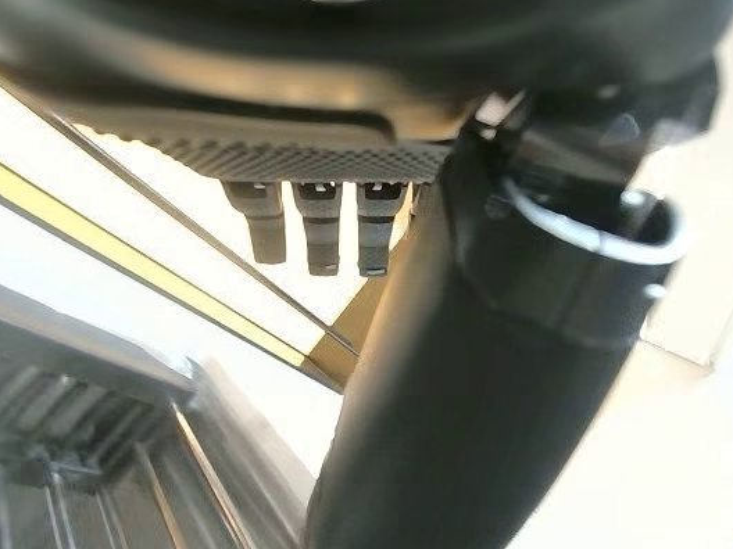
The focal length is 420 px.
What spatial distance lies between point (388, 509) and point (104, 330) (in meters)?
0.269

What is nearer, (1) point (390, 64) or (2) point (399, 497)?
(1) point (390, 64)

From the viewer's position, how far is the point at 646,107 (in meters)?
0.052

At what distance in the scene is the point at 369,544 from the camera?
7.9 cm

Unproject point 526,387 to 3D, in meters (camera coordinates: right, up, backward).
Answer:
(0.023, -0.017, -0.060)

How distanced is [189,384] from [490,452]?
28.3cm

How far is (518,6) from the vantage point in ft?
0.139

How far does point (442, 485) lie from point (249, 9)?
0.071 meters

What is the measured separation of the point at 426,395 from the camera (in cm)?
6.5

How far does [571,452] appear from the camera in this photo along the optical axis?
0.067 meters

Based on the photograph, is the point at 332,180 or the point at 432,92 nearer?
the point at 432,92

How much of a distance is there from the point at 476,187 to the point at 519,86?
12 millimetres

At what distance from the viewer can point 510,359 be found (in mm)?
59

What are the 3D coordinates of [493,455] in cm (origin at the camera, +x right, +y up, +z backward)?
(2.0, -2.9, -6.5)

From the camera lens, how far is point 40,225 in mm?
313

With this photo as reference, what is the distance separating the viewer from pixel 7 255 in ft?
0.855

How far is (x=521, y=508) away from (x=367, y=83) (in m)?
0.069

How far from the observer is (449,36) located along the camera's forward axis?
0.045 meters

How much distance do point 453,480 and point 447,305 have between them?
0.031 meters

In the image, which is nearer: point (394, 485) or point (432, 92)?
point (432, 92)

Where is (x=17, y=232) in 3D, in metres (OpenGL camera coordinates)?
(-0.229, 0.027, -0.284)
